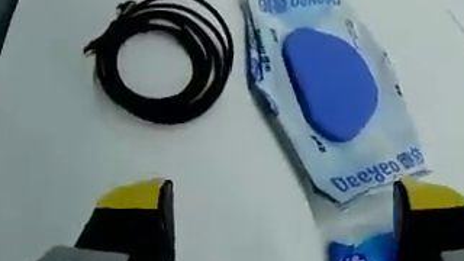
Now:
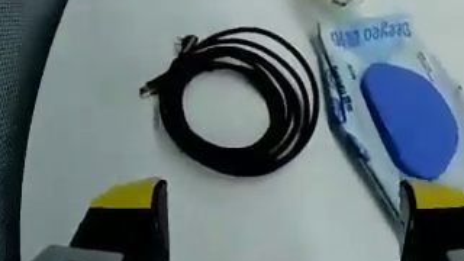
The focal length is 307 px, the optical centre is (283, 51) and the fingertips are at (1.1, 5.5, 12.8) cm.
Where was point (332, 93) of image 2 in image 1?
[252, 54]
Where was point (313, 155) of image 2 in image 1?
[228, 107]
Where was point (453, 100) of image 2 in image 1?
[376, 67]
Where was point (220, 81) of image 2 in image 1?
[152, 41]
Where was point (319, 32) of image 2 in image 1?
out of view
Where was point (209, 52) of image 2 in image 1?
[144, 15]
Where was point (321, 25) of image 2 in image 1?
out of view
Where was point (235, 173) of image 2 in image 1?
[157, 120]
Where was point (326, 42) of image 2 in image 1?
[253, 8]
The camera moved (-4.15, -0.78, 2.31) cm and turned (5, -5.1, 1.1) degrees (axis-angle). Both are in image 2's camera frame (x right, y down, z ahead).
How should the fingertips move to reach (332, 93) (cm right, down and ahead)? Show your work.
In image 1: (252, 54)
Lens distortion: small
With the camera's turn undone = (252, 54) rotated by (-5, 5.1, -1.1) degrees = (280, 81)
Shift in x = 280 − 332 = -52 px
Pixels from centre = 280 − 283 = -3 px
Depth = (focal length × move right − pixels from centre × move ahead) ÷ shift = (307 × (-4.15) − (-3) × 2.31) ÷ (-52) = (-1274.05 − (-6.93)) ÷ (-52) = -1267.12 ÷ (-52) = 24.4 cm
Right of the camera = (x − centre x) × depth ÷ focal length = (332 − 283) × 24.4 ÷ 307 = 3.9 cm
Down from the camera = (y − centre y) × depth ÷ focal length = (93 − 51) × 24.4 ÷ 307 = 3.3 cm
Offset = (right, down, depth) − fingertips = (3.9, 3.3, 24.4) − (1.1, 5.5, 12.8) = (2.8, -2.2, 11.6) cm
Would closing now pinch that exact spot? no
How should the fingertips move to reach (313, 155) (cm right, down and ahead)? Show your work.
In image 1: (228, 107)
Lens distortion: small
With the camera's turn undone = (228, 107) rotated by (-5, 5.1, -1.1) degrees = (256, 135)
Shift in x = 256 − 313 = -57 px
Pixels from centre = 256 − 283 = -27 px
Depth = (focal length × move right − pixels from centre × move ahead) ÷ shift = (307 × (-4.15) − (-27) × 2.31) ÷ (-57) = (-1274.05 − (-62.37)) ÷ (-57) = -1211.68 ÷ (-57) = 21.3 cm
Right of the camera ≈ 2.2 cm
Down from the camera ≈ 7.5 cm
Offset = (right, down, depth) − fingertips = (2.2, 7.5, 21.3) − (1.1, 5.5, 12.8) = (1.1, 2.0, 8.5) cm
Would closing now pinch that exact spot? no
